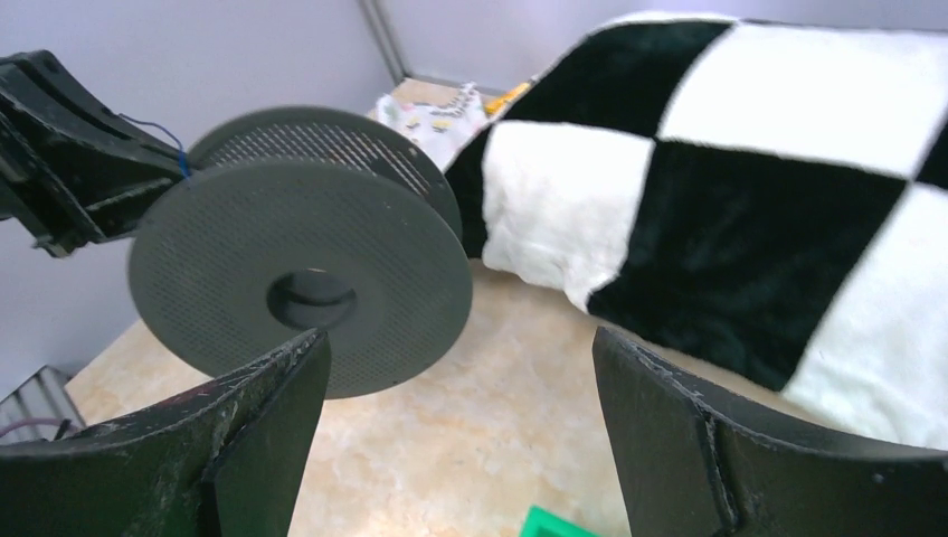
Query: To move the black-and-white checkered pillow near (702,185) closer to the middle of the picture, which way would it have to go, left or right?
Result: Left
Query: Which edge of the photo, right or left, is the black two-flanged spool nearer to?
Result: Left
Query: Is there more horizontal room between the black two-flanged spool and the left edge of the photo than between it and the right edge?
Result: No
